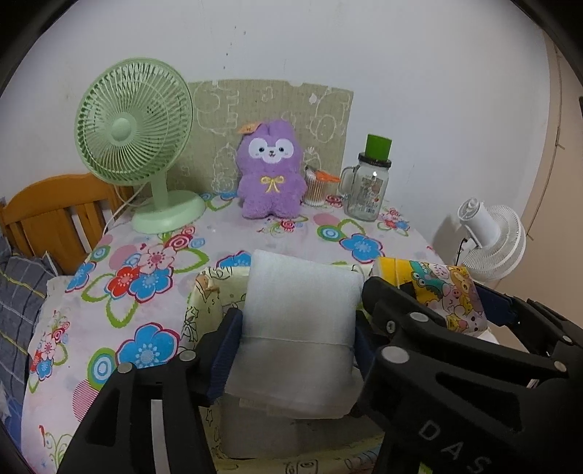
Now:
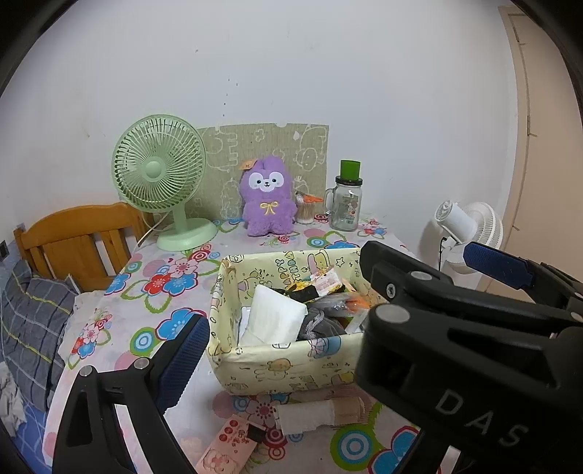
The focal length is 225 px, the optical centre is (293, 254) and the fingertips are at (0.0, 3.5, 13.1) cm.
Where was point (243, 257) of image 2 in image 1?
[232, 272]
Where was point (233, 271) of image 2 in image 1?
[214, 293]
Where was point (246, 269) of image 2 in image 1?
[236, 290]
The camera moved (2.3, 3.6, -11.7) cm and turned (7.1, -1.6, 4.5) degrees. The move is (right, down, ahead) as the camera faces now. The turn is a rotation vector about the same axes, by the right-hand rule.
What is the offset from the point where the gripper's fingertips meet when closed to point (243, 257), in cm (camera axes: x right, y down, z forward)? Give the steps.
Match in image 1: (232, 272)
Lens distortion: small
Without the rotation = (232, 272) rotated by (-7.1, 1.6, -4.5) degrees = (240, 305)
Shift in y = 305 − 257 = 48 px
Pixels from centre = 305 − 254 = 51 px
Depth = (focal length × move down − pixels from centre × move ahead) ÷ shift = (225 × 3.6 − 51 × (-11.7)) ÷ 48 = (810 − (-596.7)) ÷ 48 = 1406.7 ÷ 48 = 29.3 cm
Right of the camera = (x − centre x) × depth ÷ focal length = (243 − 293) × 29.3 ÷ 225 = -6.5 cm
Down from the camera = (y − centre y) × depth ÷ focal length = (257 − 254) × 29.3 ÷ 225 = 0.4 cm
From the fingertips = (right, down, depth) − fingertips = (-6.5, 0.4, 29.3) − (0.0, 3.5, 13.1) = (-6.5, -3.1, 16.2) cm
Between the fingers? no
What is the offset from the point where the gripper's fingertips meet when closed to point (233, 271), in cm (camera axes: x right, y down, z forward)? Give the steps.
Match in image 1: (214, 293)
Lens distortion: small
Without the rotation = (214, 293) rotated by (-7.1, 1.6, -4.5) degrees = (223, 328)
Shift in y = 328 − 271 = 57 px
Pixels from centre = 328 − 254 = 74 px
Depth = (focal length × move down − pixels from centre × move ahead) ÷ shift = (225 × 3.6 − 74 × (-11.7)) ÷ 57 = (810 − (-865.8)) ÷ 57 = 1675.8 ÷ 57 = 29.4 cm
Right of the camera ≈ -8.2 cm
Down from the camera ≈ 2.3 cm
From the fingertips = (right, down, depth) − fingertips = (-8.2, 2.3, 29.4) − (0.0, 3.5, 13.1) = (-8.2, -1.2, 16.3) cm
Between the fingers? no
